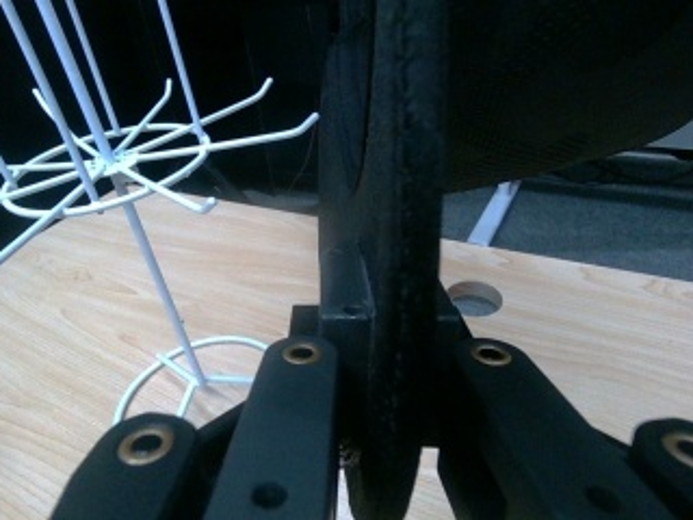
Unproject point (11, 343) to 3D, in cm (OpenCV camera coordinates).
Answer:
(-32.0, 8.0, 43.1)

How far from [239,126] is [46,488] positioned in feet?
5.096

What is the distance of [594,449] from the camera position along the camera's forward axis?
2.21 inches

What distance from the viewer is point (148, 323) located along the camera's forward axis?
0.439m

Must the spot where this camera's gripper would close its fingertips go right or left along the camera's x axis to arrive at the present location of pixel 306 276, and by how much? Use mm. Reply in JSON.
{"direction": "left", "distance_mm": 44}

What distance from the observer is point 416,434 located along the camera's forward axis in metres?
0.067

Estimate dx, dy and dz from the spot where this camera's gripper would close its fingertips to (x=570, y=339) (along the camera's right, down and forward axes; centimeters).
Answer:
(17.5, 5.7, 27.1)

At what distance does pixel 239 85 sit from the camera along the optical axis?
5.363 feet

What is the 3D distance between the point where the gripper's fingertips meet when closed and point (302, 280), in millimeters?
368

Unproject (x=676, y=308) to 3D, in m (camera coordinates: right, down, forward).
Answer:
(0.273, 0.040, 0.402)

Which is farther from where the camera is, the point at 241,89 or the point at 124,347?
the point at 241,89

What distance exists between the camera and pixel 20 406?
0.368 metres

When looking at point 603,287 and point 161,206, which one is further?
point 161,206

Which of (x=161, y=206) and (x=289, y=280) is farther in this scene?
(x=161, y=206)

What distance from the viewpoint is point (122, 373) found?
1.278 feet

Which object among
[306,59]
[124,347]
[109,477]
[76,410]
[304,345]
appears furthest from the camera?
[306,59]

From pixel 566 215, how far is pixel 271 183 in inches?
42.07

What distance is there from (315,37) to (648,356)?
1428 mm

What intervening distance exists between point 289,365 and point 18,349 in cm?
46.7

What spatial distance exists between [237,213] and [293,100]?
115.4 cm

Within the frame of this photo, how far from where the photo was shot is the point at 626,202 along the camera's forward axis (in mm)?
1722

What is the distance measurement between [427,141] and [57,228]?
0.686m

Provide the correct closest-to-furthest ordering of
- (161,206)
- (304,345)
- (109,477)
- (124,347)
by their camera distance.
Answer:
1. (109,477)
2. (304,345)
3. (124,347)
4. (161,206)

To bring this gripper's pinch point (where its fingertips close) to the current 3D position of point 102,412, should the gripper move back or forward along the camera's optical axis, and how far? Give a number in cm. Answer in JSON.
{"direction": "forward", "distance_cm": 24.4}

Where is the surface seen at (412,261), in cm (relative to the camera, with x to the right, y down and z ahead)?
(0.8, 0.0, 5.7)

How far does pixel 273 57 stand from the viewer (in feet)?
5.149

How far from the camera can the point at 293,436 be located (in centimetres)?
5.6
